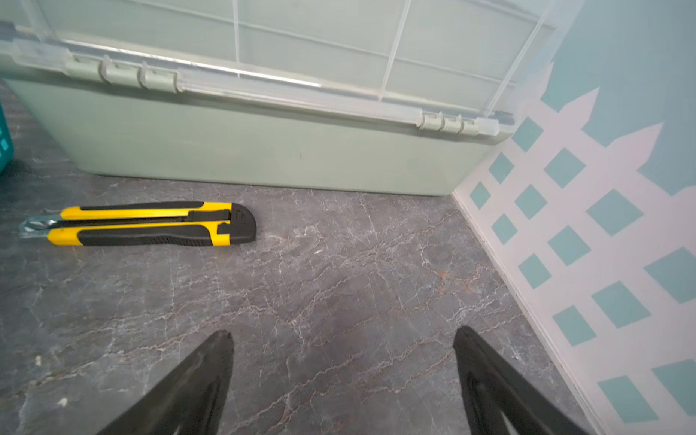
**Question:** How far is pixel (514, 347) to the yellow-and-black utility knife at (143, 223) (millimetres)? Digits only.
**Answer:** 331

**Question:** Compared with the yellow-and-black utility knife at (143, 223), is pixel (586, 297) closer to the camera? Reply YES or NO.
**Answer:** NO

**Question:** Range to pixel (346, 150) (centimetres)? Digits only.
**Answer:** 24.2

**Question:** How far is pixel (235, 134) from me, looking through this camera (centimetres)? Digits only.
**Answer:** 20.9

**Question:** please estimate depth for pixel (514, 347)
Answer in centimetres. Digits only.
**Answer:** 23.1

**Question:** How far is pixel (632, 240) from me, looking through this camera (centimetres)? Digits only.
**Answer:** 23.9

